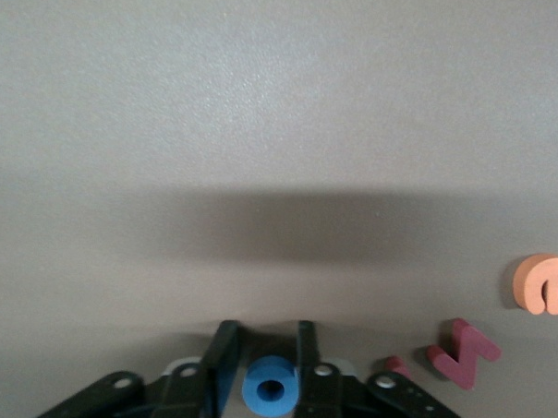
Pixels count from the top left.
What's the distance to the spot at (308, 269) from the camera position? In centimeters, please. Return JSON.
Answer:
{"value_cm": 15.2}
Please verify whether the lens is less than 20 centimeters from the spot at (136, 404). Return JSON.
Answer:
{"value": true}
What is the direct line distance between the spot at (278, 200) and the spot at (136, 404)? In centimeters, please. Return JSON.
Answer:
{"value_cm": 8.5}
